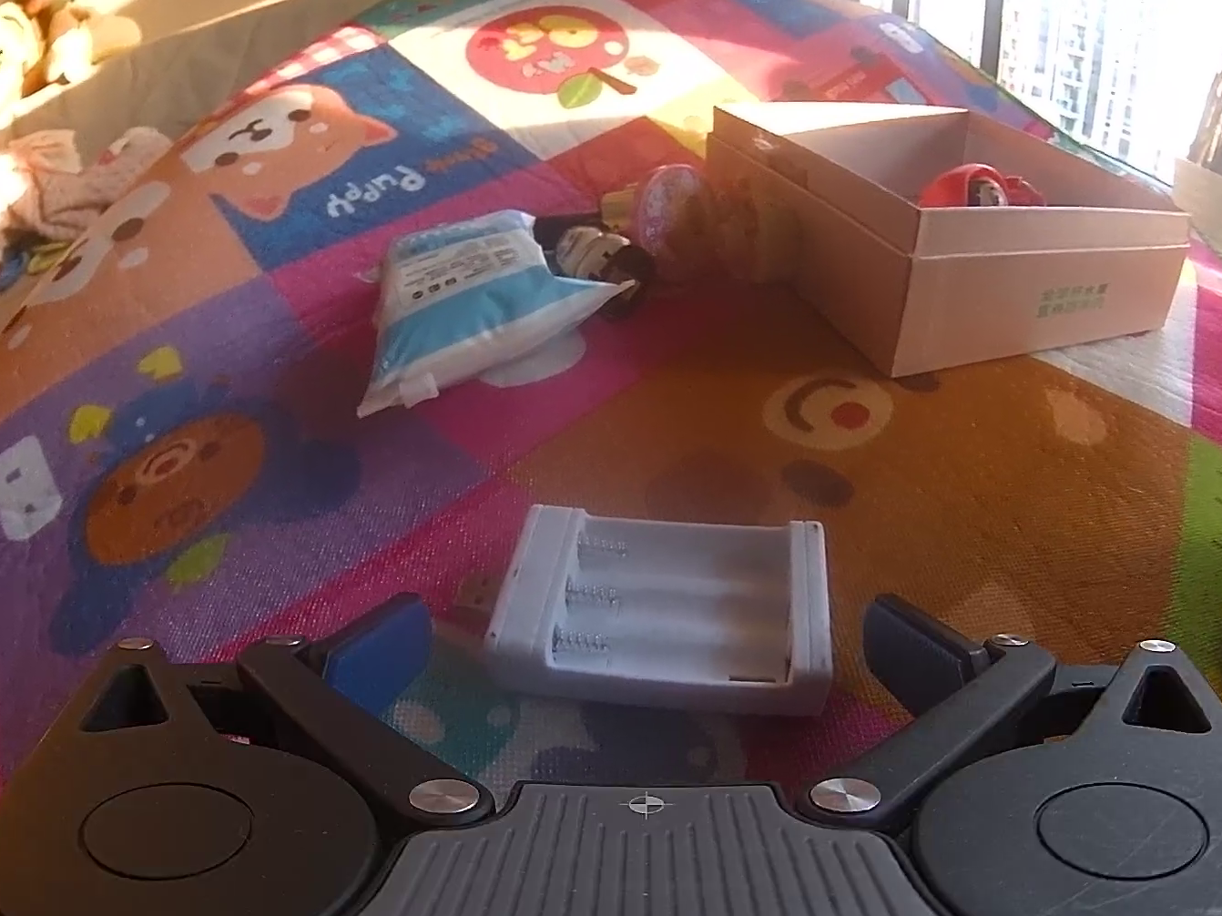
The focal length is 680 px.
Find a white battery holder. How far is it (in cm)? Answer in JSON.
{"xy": [661, 616], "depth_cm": 15.7}
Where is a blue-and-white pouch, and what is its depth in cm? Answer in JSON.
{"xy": [470, 298], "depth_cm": 22.5}
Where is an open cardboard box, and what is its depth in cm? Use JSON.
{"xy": [1007, 261], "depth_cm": 22.6}
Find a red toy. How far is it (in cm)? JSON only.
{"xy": [980, 188], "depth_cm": 30.9}
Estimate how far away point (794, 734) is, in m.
0.139
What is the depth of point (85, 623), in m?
0.156
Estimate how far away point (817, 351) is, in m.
0.263
